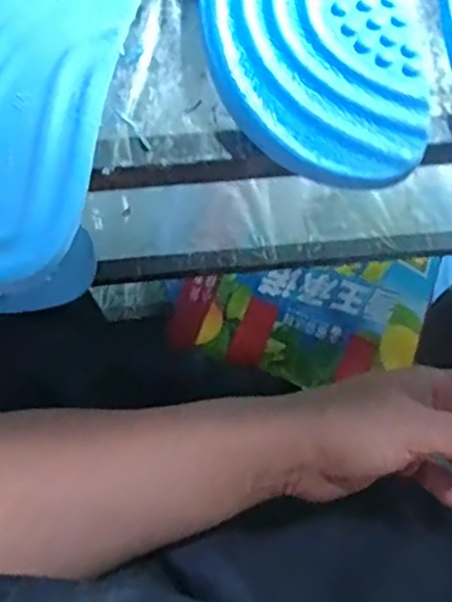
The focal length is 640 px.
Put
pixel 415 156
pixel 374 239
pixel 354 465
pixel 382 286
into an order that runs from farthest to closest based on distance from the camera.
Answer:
pixel 382 286, pixel 374 239, pixel 354 465, pixel 415 156

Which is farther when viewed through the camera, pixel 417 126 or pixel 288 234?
pixel 288 234

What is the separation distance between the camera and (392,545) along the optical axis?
1.536 ft

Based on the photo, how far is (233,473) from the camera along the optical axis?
13.58 inches

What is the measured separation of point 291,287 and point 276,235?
78mm

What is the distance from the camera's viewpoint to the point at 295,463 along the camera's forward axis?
0.348m

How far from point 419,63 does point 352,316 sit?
0.955 feet

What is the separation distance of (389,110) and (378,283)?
29.4cm

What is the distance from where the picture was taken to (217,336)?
0.520 m

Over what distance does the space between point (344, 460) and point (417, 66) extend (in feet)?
0.654

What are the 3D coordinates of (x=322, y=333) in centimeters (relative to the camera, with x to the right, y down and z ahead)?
(7.5, 2.3, 50.9)

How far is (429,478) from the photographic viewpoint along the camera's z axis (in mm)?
428

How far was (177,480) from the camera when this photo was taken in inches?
13.44

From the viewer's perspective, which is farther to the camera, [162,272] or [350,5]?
[162,272]

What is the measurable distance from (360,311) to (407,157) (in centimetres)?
28.8

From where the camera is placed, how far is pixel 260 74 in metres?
0.242

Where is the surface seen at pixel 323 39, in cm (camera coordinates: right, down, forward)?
(4.0, -10.7, 24.7)

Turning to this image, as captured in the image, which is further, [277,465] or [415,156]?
[277,465]

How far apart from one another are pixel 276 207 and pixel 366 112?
212 mm

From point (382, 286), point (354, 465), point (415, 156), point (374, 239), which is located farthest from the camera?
point (382, 286)

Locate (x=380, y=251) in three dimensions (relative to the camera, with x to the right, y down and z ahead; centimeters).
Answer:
(10.6, -3.5, 44.0)

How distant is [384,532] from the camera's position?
1.545ft

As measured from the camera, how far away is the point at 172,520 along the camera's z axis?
1.142 ft
